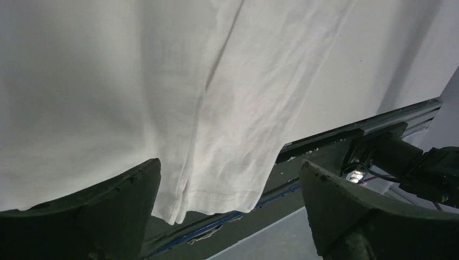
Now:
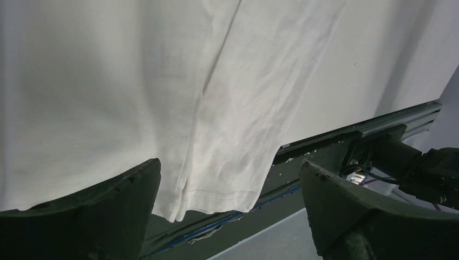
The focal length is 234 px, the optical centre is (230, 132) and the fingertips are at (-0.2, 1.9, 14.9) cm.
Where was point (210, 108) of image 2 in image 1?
[212, 106]
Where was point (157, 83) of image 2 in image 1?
[157, 79]
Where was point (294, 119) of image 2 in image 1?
[298, 117]
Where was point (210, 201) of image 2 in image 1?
[211, 202]
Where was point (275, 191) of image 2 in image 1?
[276, 190]
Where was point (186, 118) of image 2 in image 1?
[187, 117]
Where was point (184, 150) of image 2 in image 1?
[185, 150]
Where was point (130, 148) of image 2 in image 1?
[129, 149]
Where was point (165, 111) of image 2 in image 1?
[166, 110]
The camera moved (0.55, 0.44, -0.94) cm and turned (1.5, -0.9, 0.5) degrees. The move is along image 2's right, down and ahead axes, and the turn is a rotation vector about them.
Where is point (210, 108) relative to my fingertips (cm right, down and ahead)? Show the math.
Match in image 1: (212, 106)
Lens distortion: small
With the camera's turn undone = (212, 106) rotated by (-1.5, 0.9, -0.5) degrees = (216, 112)
Shift in x = 216 − 210 = 6 px, too small to triangulate
Depth ≈ 19.3 cm
Right of the camera = (x − centre x) × depth ÷ focal length = (210 − 230) × 19.3 ÷ 234 = -1.6 cm
Down from the camera = (y − centre y) × depth ÷ focal length = (108 − 132) × 19.3 ÷ 234 = -2.0 cm
From the fingertips = (right, down, depth) − fingertips = (-1.6, -2.0, 19.3) − (-0.2, 1.9, 14.9) = (-1.4, -3.9, 4.4) cm
Between the fingers? no
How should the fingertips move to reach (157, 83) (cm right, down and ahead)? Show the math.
Match in image 1: (157, 79)
Lens distortion: small
With the camera's turn undone = (157, 79) rotated by (-1.5, 0.9, -0.5) degrees = (161, 86)
Shift in x = 161 − 157 = 4 px, too small to triangulate
Depth ≈ 15.8 cm
Right of the camera = (x − centre x) × depth ÷ focal length = (157 − 230) × 15.8 ÷ 234 = -4.9 cm
Down from the camera = (y − centre y) × depth ÷ focal length = (83 − 132) × 15.8 ÷ 234 = -3.3 cm
From the fingertips = (right, down, depth) − fingertips = (-4.9, -3.3, 15.8) − (-0.2, 1.9, 14.9) = (-4.7, -5.2, 0.9) cm
Between the fingers? no
